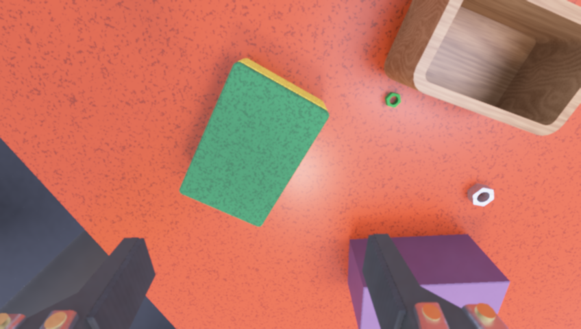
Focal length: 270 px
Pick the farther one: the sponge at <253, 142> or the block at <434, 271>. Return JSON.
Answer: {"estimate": "block"}
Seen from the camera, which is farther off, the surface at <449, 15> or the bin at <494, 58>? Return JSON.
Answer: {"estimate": "bin at <494, 58>"}
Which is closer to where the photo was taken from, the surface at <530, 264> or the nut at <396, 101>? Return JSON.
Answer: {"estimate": "nut at <396, 101>"}
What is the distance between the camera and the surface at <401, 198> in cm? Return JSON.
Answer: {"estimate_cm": 24}
